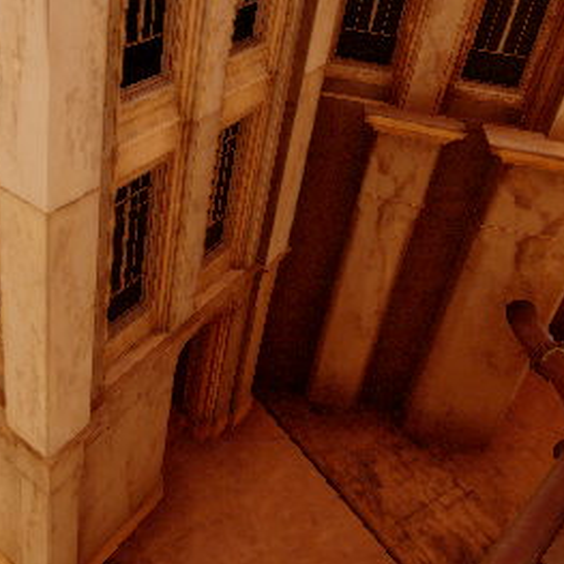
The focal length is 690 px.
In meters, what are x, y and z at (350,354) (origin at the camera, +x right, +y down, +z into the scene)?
(1.38, 1.45, 16.07)

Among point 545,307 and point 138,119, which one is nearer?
point 138,119

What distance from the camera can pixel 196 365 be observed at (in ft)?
47.2

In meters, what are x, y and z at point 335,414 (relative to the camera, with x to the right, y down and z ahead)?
(1.08, 2.87, 16.98)

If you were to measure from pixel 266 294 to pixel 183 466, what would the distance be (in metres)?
4.07

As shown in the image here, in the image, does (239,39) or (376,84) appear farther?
(376,84)

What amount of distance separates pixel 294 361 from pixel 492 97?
7542 millimetres

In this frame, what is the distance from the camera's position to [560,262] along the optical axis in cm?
1378

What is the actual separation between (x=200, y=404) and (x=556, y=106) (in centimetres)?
888

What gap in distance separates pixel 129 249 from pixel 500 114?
7.17m

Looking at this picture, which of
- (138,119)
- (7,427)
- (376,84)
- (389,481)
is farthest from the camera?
(389,481)

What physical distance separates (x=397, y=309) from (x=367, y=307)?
0.80 meters

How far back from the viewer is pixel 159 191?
31.1 ft

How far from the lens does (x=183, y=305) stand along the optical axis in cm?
1119

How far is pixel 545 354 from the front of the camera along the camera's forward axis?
44.0 ft

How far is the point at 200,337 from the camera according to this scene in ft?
45.6

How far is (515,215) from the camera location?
520 inches

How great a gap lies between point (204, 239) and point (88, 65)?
5819mm

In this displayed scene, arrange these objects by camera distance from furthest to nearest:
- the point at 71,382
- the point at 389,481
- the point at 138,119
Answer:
the point at 389,481, the point at 71,382, the point at 138,119

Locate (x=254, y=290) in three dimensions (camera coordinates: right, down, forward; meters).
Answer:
(-0.61, 0.09, 13.60)

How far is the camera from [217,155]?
35.4 feet

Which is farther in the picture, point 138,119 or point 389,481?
point 389,481

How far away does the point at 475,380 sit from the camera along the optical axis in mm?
15795
